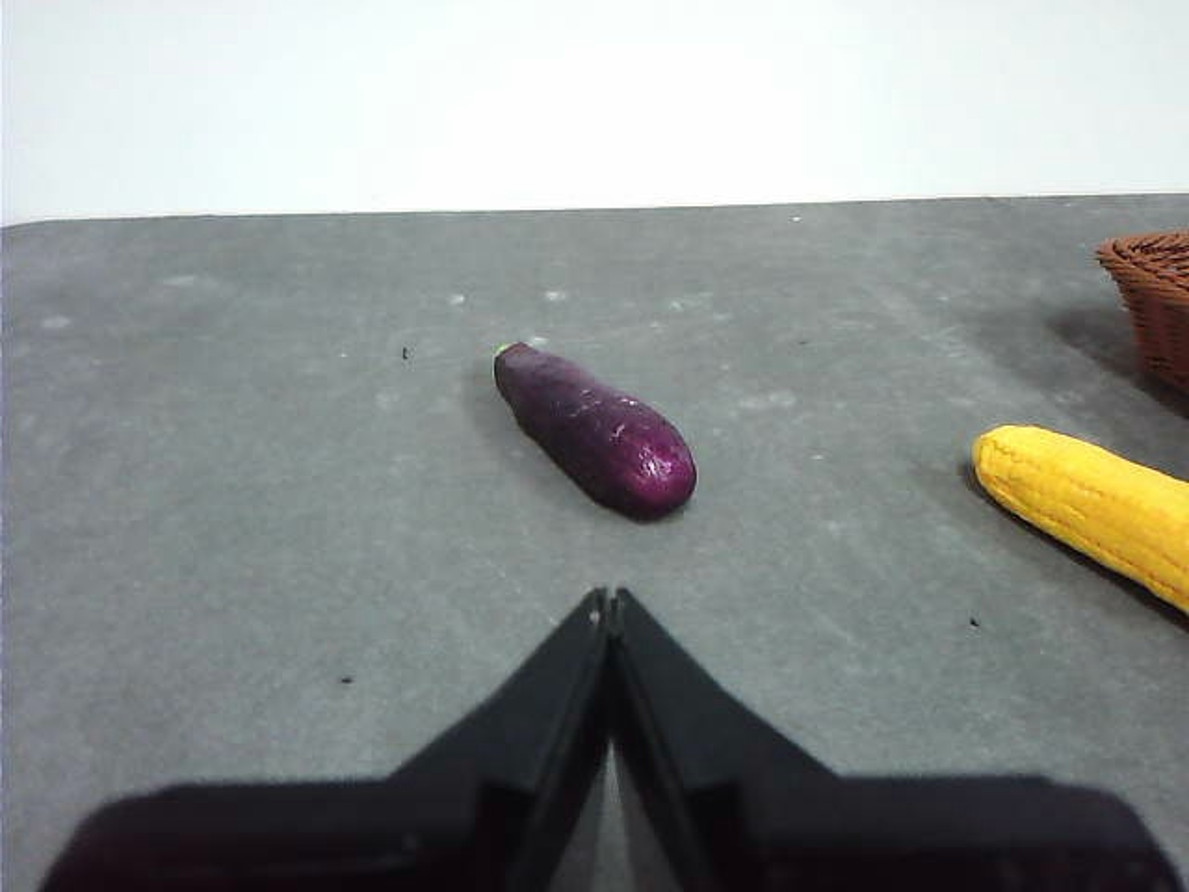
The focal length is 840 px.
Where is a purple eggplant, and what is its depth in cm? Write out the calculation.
Pixel: (595, 433)
Edges: (561, 469), (619, 391)
Apparent size = √((619 - 561)² + (469 - 391)²) = 97 px
True size ≈ 4.2 cm
Depth = focal length · true size / apparent size = 840 · 4.2 / 97 = 36.4 cm
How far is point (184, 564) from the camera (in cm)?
32.1
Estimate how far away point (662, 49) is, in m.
0.66
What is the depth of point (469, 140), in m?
0.68
